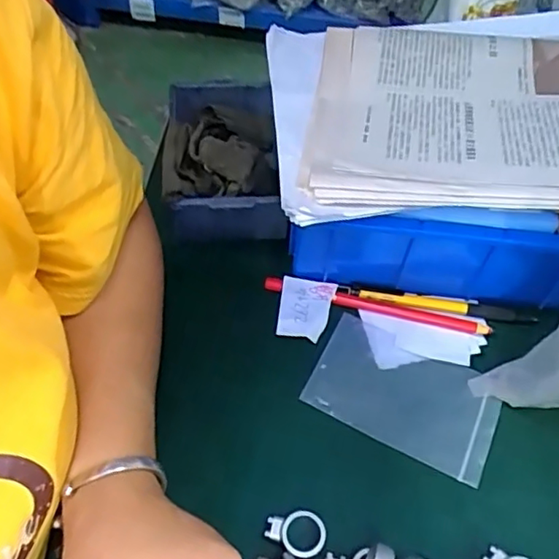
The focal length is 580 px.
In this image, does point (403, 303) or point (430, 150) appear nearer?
point (430, 150)

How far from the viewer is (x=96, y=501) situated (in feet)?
0.831

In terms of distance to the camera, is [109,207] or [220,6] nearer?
[109,207]

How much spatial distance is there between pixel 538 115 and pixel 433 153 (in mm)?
83

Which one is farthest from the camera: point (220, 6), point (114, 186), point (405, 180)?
point (220, 6)

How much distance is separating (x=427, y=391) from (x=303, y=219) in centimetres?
14.9

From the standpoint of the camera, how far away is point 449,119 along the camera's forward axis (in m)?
0.423

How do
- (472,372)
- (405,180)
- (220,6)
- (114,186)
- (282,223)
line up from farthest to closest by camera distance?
(220,6) > (282,223) > (472,372) > (405,180) > (114,186)

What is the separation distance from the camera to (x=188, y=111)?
526mm

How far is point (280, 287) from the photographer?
44.7cm

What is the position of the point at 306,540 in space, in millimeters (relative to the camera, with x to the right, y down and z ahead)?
(16, 150, 335)

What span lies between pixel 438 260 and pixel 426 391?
0.336 feet

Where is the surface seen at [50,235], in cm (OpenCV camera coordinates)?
(-10.5, -2.0, 26.7)

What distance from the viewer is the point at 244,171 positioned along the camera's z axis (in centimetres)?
44.5

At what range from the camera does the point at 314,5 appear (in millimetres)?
2454

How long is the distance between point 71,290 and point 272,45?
1.010 ft

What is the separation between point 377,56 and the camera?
0.487 metres

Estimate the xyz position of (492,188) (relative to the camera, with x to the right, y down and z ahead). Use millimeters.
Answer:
(131, -56, 358)

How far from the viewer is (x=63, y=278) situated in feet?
0.960

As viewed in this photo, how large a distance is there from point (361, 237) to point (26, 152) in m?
0.271

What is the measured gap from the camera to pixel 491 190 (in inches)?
14.11

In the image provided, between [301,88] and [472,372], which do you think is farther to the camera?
[301,88]

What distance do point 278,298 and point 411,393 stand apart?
0.121m
